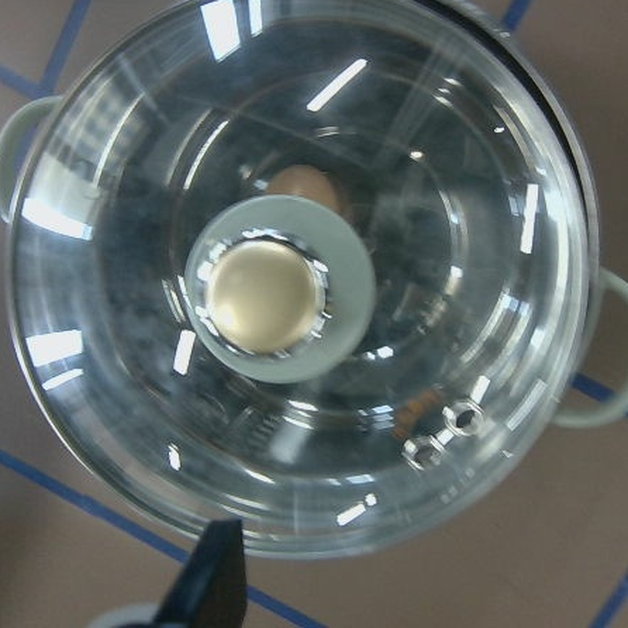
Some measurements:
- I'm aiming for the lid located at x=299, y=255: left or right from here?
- Aligning the TCP with the lid located at x=299, y=255 requires a shift to the left.
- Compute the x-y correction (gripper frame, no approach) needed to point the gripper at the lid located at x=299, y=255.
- To line the gripper up with the lid located at x=299, y=255 in its own frame, it should move 0.04m left and 0.06m up.
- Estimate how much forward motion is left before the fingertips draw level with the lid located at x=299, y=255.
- Along the tool axis, the lid located at x=299, y=255 sits beyond the tool tip by 0.07m.
